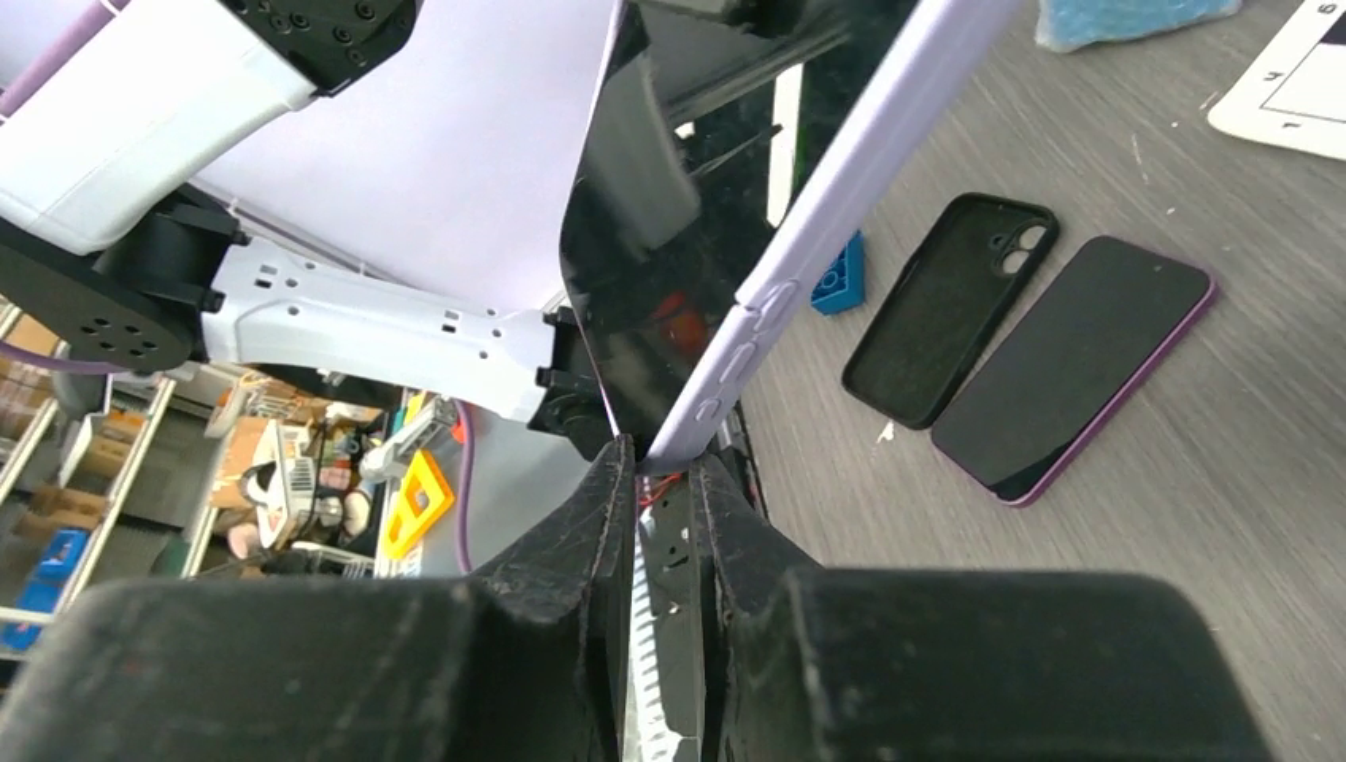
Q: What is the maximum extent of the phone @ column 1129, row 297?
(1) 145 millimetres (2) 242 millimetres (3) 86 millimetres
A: (1)
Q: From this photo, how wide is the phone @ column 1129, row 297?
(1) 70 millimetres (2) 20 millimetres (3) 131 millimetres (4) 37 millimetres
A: (1)
